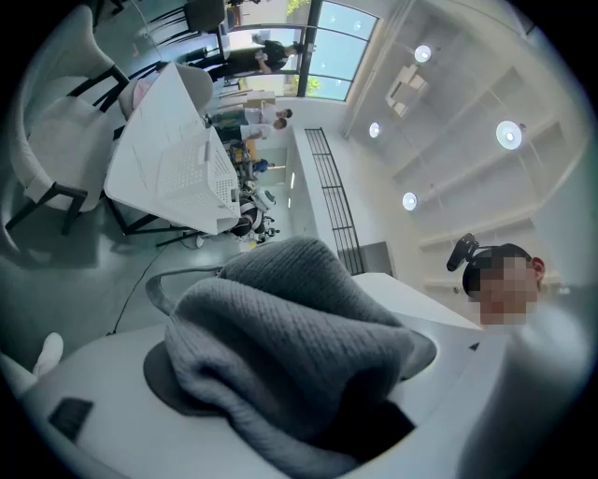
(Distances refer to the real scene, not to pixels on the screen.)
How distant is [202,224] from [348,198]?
16.589 ft

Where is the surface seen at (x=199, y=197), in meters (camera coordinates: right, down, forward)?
(-0.320, -0.135, 0.392)

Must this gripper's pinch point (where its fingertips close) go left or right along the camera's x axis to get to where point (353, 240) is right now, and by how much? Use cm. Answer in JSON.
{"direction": "right", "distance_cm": 192.0}

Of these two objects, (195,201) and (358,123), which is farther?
(358,123)

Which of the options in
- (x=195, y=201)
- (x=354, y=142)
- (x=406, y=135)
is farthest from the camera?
(x=354, y=142)

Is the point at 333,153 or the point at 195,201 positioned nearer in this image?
the point at 195,201

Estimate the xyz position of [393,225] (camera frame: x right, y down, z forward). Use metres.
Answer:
(3.569, -0.524, 4.736)

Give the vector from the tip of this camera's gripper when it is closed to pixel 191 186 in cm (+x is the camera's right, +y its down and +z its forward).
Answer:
(-32.0, -20.8, 22.8)

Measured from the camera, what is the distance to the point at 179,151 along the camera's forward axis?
1.122 ft

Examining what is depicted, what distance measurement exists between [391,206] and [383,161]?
1.997m

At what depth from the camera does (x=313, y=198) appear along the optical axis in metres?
4.715

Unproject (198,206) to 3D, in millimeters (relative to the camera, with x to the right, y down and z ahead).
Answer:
(-374, -125, 457)

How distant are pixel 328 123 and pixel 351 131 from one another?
113.7 cm

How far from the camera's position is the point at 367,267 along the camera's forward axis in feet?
15.654

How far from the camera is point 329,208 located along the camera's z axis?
4811mm

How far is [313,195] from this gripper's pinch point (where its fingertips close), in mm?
4911

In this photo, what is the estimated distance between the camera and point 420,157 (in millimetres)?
3508

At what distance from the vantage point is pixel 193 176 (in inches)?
13.30

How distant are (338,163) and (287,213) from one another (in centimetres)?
304.0

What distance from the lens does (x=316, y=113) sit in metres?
4.363

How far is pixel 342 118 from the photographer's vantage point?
15.259 feet

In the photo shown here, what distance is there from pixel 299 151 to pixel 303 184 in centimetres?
133.1

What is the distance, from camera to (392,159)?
14.908 feet

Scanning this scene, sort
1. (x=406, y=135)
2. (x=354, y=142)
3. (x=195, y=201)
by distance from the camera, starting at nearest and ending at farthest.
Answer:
(x=195, y=201) < (x=406, y=135) < (x=354, y=142)

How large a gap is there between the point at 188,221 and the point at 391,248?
5.692 metres
